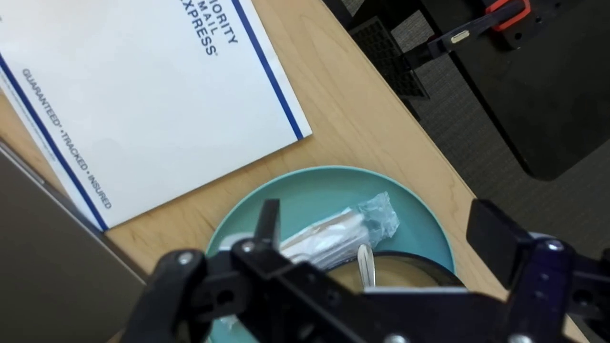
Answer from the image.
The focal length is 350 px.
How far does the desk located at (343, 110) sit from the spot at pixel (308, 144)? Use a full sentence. In the real scene, the spot at pixel (308, 144) and the desk located at (343, 110) are separated by 4.8 cm, point to point.
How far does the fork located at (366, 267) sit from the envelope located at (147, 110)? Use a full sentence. In the real scene, the envelope located at (147, 110) and the fork located at (366, 267) are separated by 24.2 cm, point to point.
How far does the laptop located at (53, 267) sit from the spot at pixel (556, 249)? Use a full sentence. In the real scene, the spot at pixel (556, 249) and the laptop located at (53, 267) are separated by 39.7 cm, point to point.
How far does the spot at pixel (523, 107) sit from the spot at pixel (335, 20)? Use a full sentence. In the real scene, the spot at pixel (335, 20) and the spot at pixel (523, 107) are separated by 23.1 cm, point to point.
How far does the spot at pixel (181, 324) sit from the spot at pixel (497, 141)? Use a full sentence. In the real scene, the spot at pixel (497, 141) and the spot at pixel (181, 324) are separated by 126.6 cm, point to point.
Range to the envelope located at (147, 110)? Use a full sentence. The envelope located at (147, 110) has a depth from the camera of 32.1 cm.
